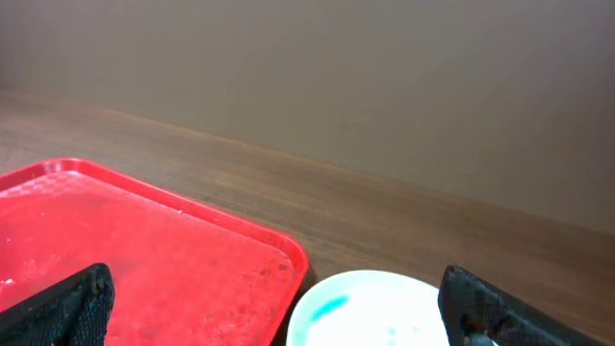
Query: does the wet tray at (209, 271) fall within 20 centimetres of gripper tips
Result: No.
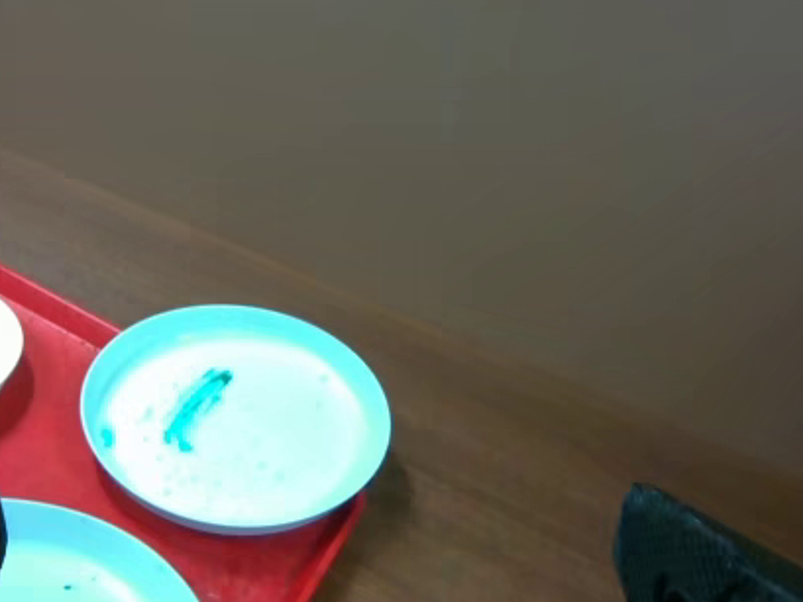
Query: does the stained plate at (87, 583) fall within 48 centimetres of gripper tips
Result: Yes.
